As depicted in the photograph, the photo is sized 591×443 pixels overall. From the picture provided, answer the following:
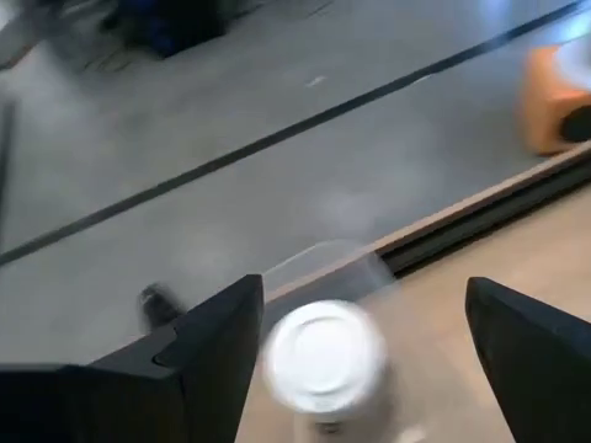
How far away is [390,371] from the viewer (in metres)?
0.249

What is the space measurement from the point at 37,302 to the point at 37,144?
1.086 meters

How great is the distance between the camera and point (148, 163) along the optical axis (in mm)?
1877

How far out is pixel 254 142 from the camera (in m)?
1.798

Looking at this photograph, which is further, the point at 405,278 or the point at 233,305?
the point at 405,278

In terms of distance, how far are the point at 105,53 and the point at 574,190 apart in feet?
10.016

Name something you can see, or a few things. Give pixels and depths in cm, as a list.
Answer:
- white-lidded jar [324,357]: 15.3 cm

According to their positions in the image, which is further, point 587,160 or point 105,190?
point 105,190

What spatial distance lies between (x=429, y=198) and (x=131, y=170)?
4.336 feet

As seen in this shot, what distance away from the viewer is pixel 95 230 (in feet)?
5.487

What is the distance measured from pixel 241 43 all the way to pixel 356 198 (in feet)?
4.777

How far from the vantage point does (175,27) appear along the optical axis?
7.893 feet

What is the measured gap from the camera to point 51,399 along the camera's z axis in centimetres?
3.7

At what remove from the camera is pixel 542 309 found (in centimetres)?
8.0

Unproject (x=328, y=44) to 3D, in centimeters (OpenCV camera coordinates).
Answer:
(18.1, -96.7, 217.9)

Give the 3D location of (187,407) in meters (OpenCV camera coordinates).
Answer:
(-0.017, 0.029, 0.063)

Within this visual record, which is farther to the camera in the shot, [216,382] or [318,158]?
[318,158]

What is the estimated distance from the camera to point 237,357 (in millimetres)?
84
